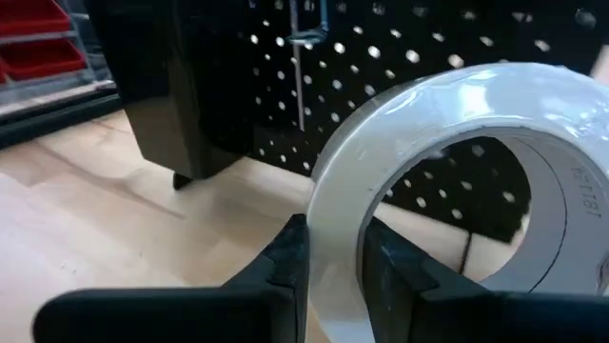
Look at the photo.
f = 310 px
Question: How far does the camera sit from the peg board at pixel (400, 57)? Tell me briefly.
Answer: It's roughly 19.8 centimeters from the lens.

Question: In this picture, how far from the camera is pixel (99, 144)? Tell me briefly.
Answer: The camera is 39.7 centimeters from pixel (99, 144).

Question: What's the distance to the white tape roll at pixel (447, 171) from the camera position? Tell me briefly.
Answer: Its depth is about 21.1 centimeters.

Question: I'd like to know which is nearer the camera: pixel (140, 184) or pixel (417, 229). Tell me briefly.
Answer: Pixel (417, 229) is closer to the camera.

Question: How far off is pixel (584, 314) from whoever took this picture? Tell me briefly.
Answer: 3.4 centimeters or so.

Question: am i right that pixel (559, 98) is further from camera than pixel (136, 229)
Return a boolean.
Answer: False

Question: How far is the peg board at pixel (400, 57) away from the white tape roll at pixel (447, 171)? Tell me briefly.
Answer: 8.3 centimeters or so.

